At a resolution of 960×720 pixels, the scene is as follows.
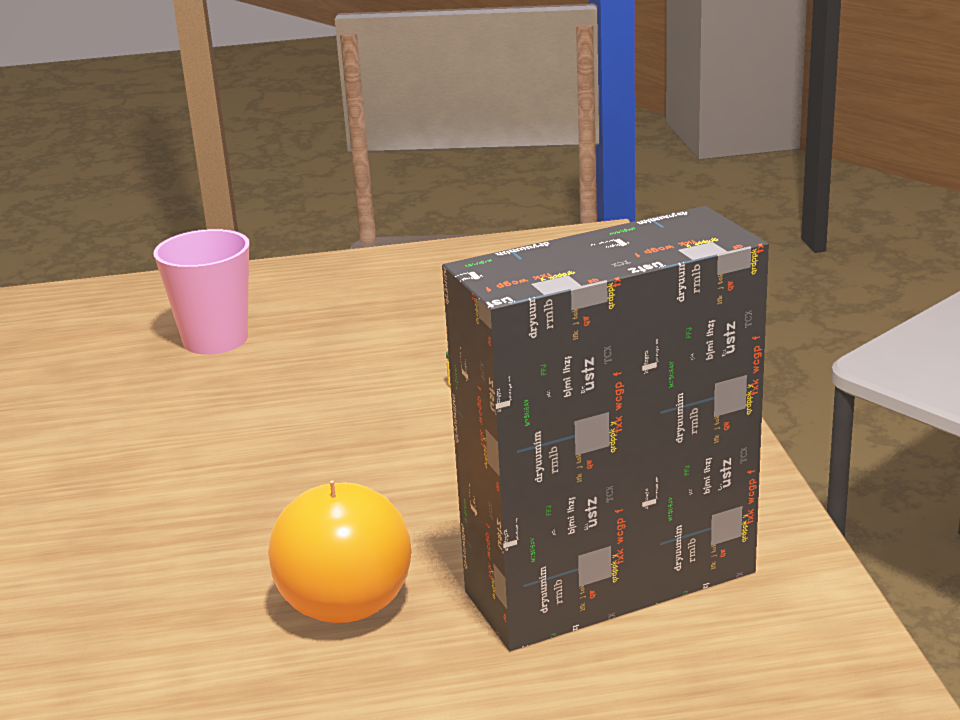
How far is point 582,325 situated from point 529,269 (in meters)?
0.04

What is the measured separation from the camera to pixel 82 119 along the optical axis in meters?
4.78

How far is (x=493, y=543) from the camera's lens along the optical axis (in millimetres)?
809

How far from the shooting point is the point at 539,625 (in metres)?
0.83

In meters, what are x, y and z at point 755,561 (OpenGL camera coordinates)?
(0.165, -0.120, -0.878)

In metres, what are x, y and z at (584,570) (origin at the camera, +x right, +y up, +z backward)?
(0.059, -0.118, -0.826)

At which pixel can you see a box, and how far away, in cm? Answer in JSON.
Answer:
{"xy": [607, 419], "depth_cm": 78.8}

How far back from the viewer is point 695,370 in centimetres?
79.9

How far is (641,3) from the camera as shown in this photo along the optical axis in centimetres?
443.2

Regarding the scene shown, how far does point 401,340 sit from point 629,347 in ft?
1.43

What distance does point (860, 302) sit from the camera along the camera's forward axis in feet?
10.72

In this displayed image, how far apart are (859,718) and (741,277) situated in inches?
9.40

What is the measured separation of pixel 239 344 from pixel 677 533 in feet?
1.57

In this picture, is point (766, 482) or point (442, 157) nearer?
point (766, 482)

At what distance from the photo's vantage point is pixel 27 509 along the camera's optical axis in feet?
3.25

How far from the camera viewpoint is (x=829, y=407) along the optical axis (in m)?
2.86

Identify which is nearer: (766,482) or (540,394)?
(540,394)
